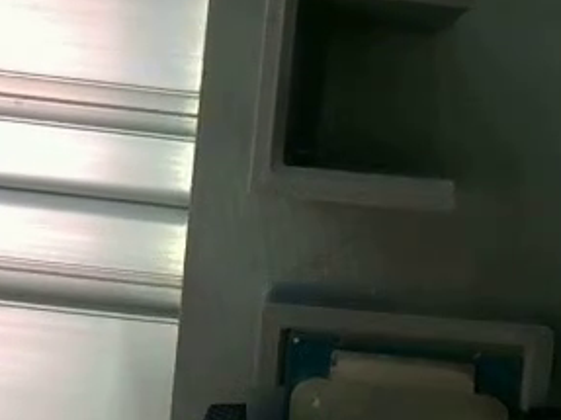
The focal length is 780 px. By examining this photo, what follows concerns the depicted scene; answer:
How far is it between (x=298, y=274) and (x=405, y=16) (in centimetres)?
5.7

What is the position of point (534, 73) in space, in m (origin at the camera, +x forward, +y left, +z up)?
(0.157, -0.053, 0.029)

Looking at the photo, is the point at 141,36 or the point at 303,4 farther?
the point at 141,36

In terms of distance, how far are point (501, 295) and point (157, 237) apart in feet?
0.244

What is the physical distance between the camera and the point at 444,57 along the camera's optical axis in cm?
15.8

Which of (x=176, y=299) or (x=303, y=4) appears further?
(x=176, y=299)

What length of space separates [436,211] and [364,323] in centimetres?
2.8

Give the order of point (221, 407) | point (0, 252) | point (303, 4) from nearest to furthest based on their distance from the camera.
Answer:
point (303, 4), point (221, 407), point (0, 252)

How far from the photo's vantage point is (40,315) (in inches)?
6.88

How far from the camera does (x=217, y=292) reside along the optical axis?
0.540 ft

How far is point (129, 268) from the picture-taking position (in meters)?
0.173

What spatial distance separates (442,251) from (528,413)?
0.117 ft

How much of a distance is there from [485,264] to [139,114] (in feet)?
0.264

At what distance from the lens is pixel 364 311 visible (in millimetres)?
154

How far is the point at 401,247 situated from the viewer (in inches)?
6.39

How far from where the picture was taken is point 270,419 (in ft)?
0.509

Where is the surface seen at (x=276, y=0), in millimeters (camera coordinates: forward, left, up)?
(123, 1, 34)

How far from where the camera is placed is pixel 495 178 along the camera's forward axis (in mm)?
160

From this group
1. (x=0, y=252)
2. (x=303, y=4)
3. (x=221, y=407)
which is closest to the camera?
(x=303, y=4)

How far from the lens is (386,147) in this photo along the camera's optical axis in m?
0.161

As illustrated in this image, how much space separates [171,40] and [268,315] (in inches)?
2.43

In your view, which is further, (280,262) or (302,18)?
(280,262)

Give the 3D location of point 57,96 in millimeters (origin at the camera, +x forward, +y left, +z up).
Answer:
(170, 48, 25)
